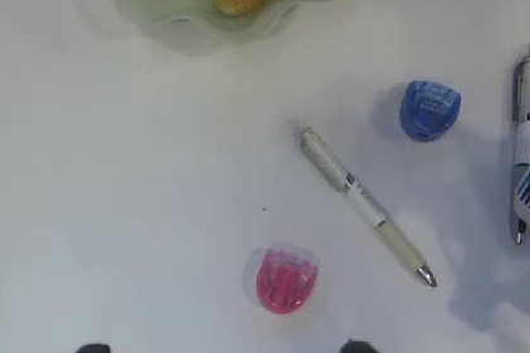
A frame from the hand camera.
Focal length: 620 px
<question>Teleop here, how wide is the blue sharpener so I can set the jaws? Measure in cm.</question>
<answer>3.8 centimetres</answer>
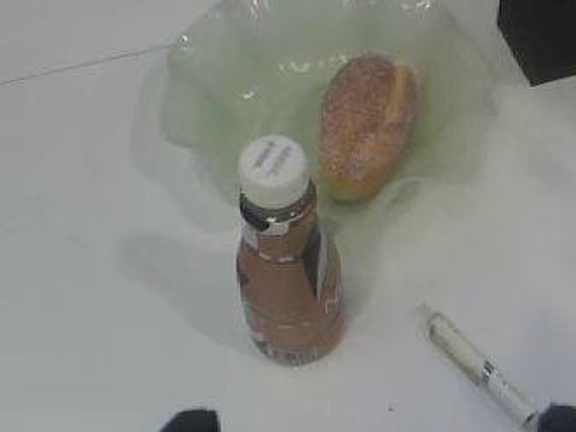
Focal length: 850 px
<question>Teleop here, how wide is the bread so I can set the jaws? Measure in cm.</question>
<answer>5.8 centimetres</answer>
